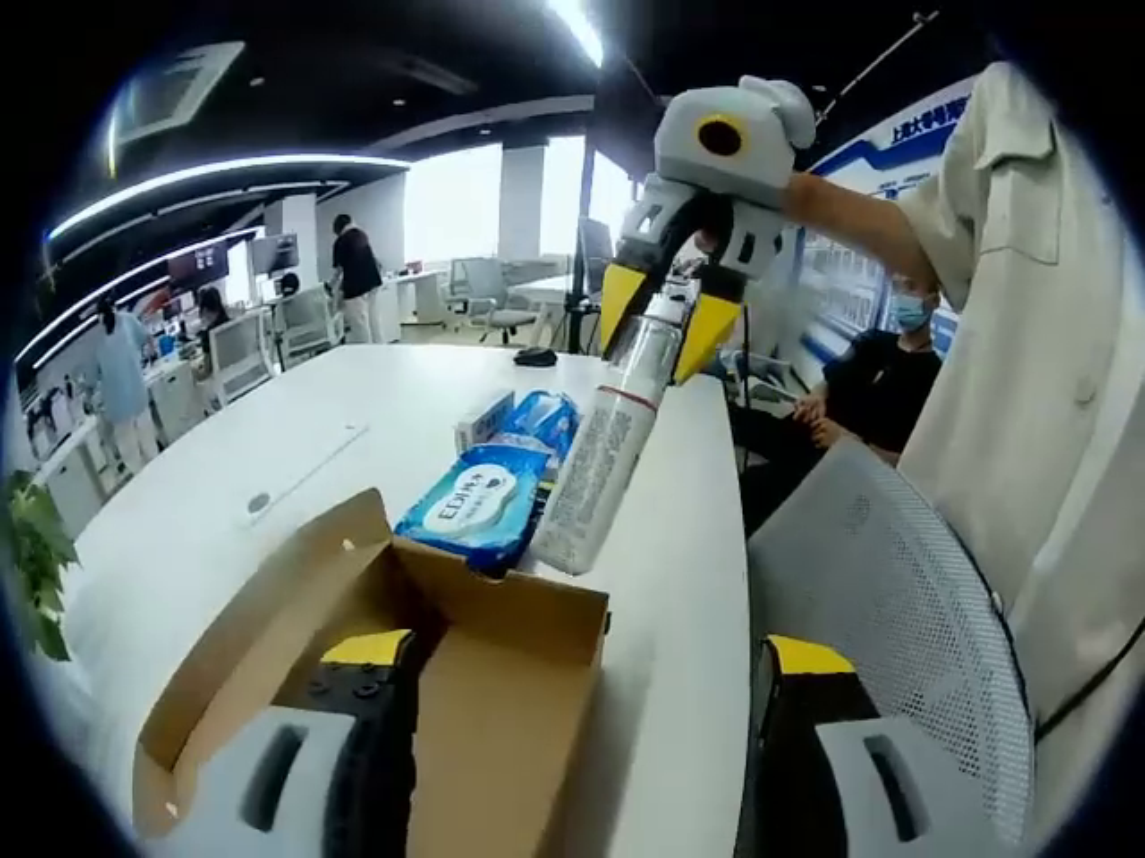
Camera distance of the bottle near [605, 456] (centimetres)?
It's about 15.7 cm away.

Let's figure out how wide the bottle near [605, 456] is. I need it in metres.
Roughly 0.027 m.

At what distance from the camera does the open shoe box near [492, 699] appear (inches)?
Approximately 8.7 in.

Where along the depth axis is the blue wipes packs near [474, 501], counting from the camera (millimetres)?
Somewhere near 341 mm.

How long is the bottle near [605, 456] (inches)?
I make the bottle near [605, 456] about 4.8 in.

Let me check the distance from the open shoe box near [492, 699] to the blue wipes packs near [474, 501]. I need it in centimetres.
It comes to 18.1 cm.

